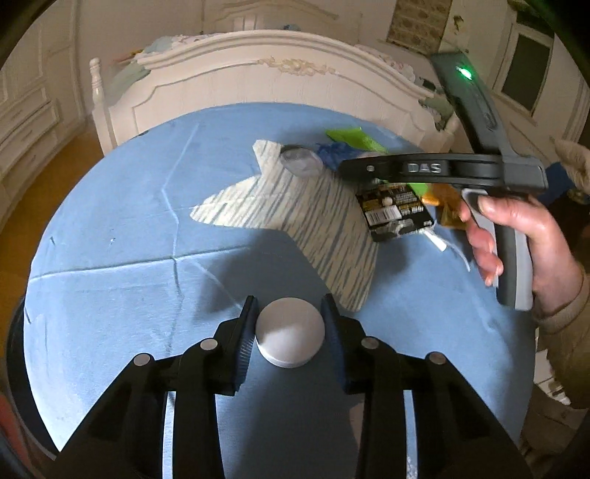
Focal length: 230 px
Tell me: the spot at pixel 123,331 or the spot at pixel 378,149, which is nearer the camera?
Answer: The spot at pixel 123,331
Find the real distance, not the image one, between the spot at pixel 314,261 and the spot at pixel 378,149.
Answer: 0.221 meters
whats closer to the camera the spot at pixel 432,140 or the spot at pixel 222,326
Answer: The spot at pixel 222,326
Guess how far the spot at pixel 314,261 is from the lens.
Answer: 0.157 meters
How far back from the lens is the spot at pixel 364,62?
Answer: 0.694 meters
